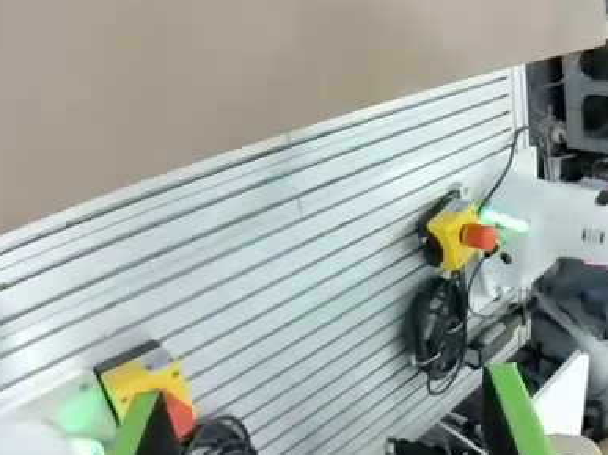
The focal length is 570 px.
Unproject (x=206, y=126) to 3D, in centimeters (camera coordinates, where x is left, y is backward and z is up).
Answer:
(7.3, -41.8, 7.5)

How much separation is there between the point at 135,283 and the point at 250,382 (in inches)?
8.16

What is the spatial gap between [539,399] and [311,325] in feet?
1.790

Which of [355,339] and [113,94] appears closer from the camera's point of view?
[113,94]

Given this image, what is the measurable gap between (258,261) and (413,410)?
43.4 centimetres

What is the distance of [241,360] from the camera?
664 millimetres

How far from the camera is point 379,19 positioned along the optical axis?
0.507 m

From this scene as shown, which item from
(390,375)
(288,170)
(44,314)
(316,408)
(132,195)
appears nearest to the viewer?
(44,314)

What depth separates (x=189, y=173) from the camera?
1.892 feet

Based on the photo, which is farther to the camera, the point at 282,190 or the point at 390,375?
the point at 390,375

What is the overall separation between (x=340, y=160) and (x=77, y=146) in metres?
0.399

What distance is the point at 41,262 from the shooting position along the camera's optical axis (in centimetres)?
49.3

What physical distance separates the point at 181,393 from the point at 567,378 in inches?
33.50

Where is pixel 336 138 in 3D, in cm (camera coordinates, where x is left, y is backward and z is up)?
(-4.0, -69.2, 10.8)

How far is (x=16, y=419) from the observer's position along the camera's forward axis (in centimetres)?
48.5

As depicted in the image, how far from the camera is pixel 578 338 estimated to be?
2.277 meters

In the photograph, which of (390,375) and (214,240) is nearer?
(214,240)

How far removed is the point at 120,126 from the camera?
37.4cm

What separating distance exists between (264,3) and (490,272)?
65.2cm

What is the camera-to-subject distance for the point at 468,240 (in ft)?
2.559

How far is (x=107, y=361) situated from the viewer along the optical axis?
1.807 feet

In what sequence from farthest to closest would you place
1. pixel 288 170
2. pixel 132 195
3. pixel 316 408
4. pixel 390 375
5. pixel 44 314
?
pixel 390 375 → pixel 316 408 → pixel 288 170 → pixel 132 195 → pixel 44 314

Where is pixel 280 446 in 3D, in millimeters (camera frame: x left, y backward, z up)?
(33, -733, -295)
